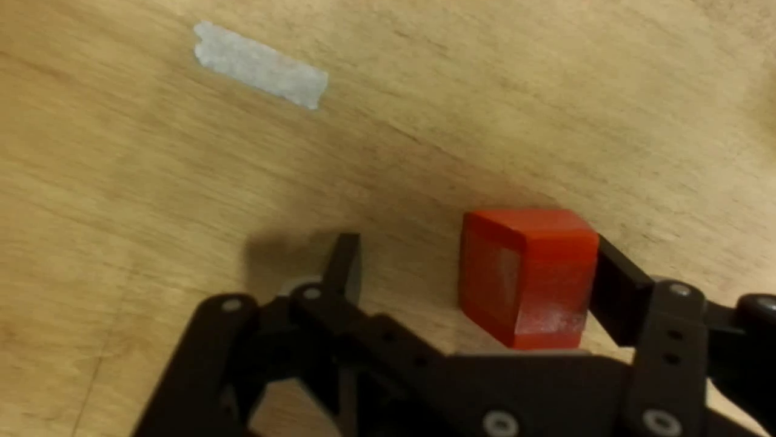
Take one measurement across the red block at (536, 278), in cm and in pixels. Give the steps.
Actual size ≈ 4.4 cm
Edges: (459, 277), (592, 280)
Size in the image = √((592 - 459)² + (280 - 277)²) = 133 px
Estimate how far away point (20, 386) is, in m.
0.149
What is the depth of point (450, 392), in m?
0.075
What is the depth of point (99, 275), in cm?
14.5
